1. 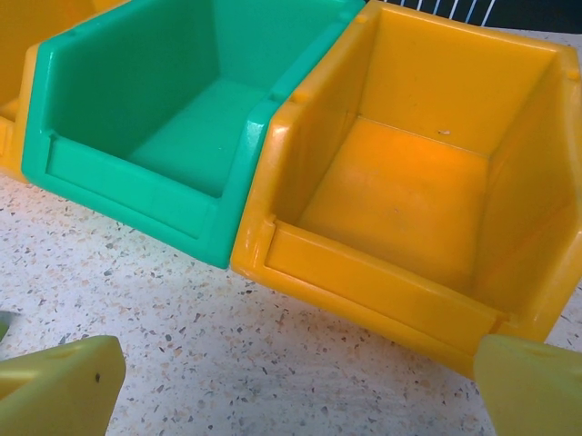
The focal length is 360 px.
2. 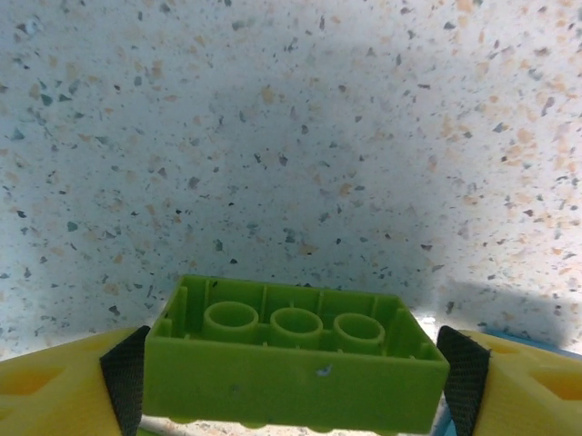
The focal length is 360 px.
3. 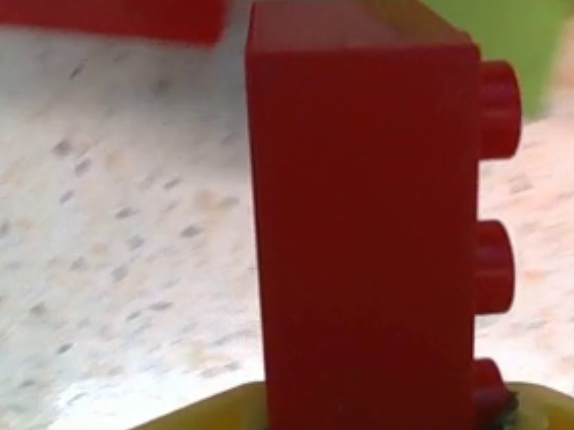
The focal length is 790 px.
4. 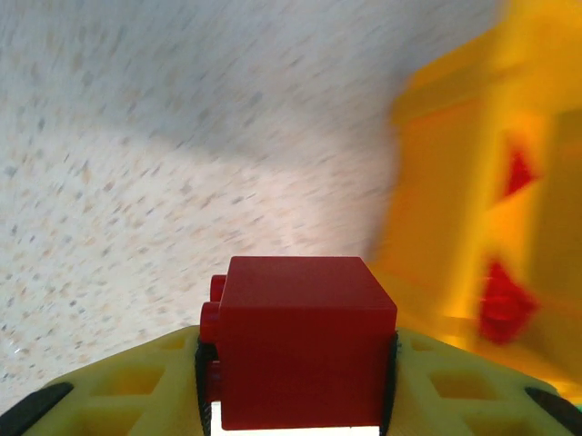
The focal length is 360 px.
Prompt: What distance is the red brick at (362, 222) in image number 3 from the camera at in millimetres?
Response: 69 millimeters

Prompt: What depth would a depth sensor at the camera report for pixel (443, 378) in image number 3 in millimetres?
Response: 75 millimeters

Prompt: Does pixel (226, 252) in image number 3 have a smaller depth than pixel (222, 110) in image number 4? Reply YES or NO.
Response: YES

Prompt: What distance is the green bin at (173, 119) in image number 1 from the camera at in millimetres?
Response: 257 millimeters

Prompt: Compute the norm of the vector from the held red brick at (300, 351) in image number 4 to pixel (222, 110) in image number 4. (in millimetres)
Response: 133 millimeters

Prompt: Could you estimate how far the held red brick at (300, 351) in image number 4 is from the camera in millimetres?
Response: 79 millimeters

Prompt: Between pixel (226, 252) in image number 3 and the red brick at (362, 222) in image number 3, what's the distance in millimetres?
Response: 81 millimeters

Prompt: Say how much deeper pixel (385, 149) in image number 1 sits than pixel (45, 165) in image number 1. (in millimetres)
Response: 76 millimeters

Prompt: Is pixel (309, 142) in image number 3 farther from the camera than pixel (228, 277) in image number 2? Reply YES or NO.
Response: NO

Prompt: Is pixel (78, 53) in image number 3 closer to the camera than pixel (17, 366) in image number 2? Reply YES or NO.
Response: NO

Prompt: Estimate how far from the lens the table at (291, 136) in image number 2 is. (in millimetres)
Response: 91 millimeters

